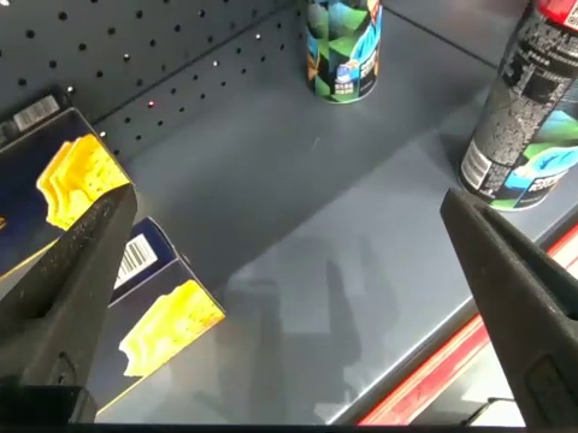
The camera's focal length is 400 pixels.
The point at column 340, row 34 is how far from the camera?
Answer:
31.4 centimeters
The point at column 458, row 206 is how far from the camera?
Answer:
11.8 centimeters
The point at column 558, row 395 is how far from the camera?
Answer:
7.9 centimeters
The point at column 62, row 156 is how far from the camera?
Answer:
28.1 centimeters
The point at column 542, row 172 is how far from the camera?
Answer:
27.2 centimeters
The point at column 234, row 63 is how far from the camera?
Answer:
37.8 centimeters
